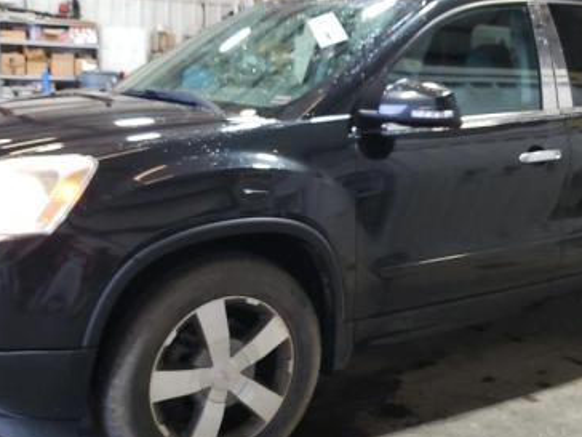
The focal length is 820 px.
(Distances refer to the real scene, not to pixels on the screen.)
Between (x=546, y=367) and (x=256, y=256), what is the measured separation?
5.39 feet

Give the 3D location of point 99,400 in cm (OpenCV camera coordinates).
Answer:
(-50, 47, 212)

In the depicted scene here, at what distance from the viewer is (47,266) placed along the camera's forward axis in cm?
192

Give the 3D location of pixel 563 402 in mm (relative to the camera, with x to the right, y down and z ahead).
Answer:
(1003, 677, 2997)

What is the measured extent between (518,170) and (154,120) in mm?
1229

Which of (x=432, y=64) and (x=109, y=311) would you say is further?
(x=432, y=64)

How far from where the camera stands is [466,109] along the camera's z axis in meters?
2.68

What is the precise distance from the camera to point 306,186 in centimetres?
227

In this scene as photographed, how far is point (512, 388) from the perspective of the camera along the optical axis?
3.12 metres

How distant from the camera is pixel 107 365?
6.84 feet

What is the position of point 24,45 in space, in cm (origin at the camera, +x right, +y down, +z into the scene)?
(-440, -285, 1363)

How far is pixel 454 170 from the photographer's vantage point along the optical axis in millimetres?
2579

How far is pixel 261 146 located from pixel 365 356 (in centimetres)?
144

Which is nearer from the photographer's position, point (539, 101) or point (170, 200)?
point (170, 200)

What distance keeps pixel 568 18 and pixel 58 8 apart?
1257 cm

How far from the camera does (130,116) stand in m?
2.35

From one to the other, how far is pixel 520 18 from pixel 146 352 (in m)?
1.75

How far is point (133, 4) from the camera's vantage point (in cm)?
1495

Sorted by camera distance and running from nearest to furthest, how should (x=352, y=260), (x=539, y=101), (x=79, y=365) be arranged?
1. (x=79, y=365)
2. (x=352, y=260)
3. (x=539, y=101)

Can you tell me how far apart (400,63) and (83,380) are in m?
1.33

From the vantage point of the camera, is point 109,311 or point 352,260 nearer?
point 109,311

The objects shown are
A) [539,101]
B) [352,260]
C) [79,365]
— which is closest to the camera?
[79,365]

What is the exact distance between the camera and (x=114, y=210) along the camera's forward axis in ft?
6.52
